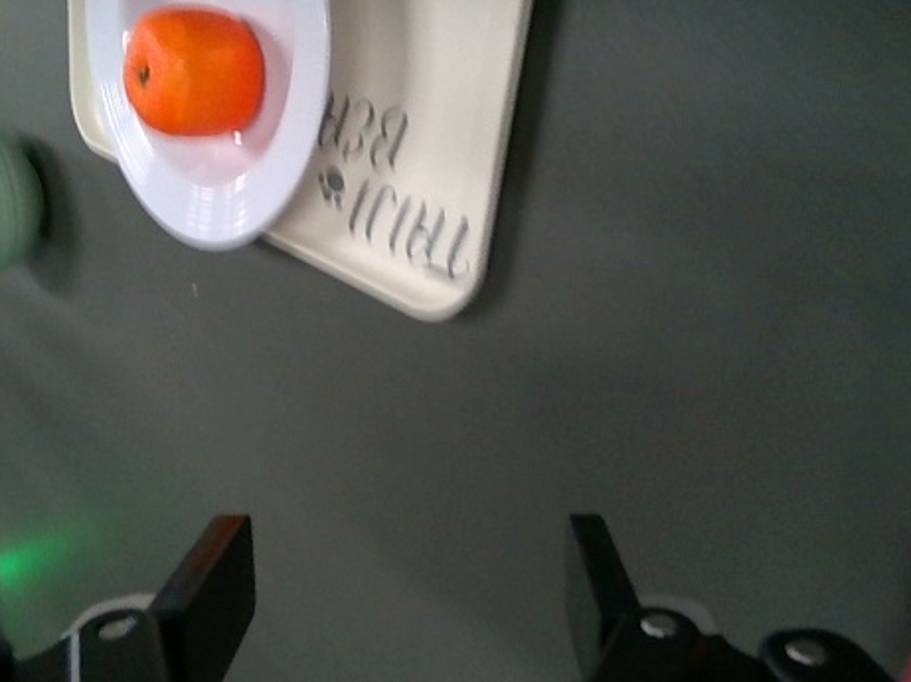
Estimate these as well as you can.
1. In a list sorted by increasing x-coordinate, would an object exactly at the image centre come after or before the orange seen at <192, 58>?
after
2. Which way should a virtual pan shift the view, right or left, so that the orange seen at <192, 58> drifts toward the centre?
left
